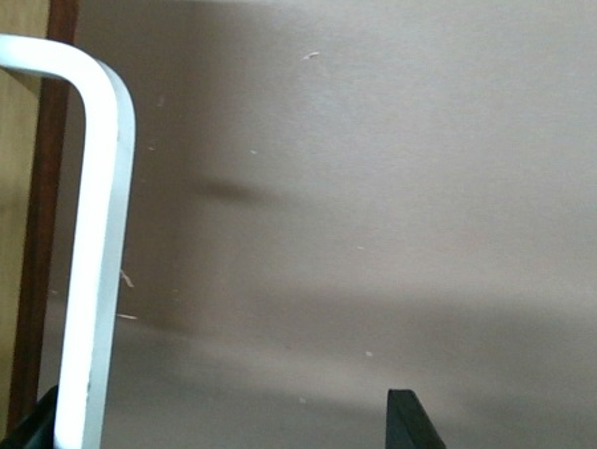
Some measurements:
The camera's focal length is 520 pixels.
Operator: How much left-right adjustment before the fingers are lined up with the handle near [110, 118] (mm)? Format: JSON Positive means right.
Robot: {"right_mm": -23}
